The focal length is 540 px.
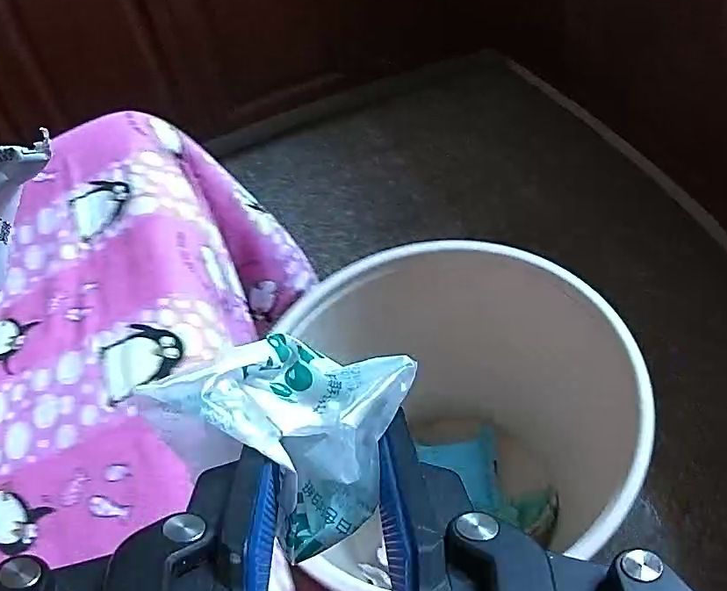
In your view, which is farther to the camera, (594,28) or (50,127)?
(50,127)

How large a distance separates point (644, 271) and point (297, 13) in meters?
0.96

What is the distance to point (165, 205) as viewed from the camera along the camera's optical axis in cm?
35.5

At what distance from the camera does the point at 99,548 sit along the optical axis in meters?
0.21

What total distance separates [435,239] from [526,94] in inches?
22.82

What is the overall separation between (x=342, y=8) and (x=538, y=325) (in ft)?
3.53

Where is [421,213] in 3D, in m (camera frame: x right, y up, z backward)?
(0.123, 0.172, -1.141)

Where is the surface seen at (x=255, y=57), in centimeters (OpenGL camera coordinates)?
(-25.3, 57.8, -120.8)

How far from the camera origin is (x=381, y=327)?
0.45 meters

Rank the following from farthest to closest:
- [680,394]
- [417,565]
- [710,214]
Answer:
1. [710,214]
2. [680,394]
3. [417,565]

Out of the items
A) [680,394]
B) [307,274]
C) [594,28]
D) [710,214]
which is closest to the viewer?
[307,274]

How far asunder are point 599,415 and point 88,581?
0.38 metres

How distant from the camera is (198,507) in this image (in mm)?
85

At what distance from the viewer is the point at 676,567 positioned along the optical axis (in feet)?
1.99

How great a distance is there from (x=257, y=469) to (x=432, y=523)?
0.111 feet

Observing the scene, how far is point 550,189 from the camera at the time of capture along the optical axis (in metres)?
1.11

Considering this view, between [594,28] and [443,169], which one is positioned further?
[443,169]

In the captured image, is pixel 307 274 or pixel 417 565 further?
pixel 307 274

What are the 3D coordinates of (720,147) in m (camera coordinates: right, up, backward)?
(0.651, 0.261, -0.799)

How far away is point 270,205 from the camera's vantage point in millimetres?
1243

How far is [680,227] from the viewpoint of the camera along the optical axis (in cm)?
97.4

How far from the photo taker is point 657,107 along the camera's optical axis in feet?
3.04

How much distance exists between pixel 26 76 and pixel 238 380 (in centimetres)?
126.5
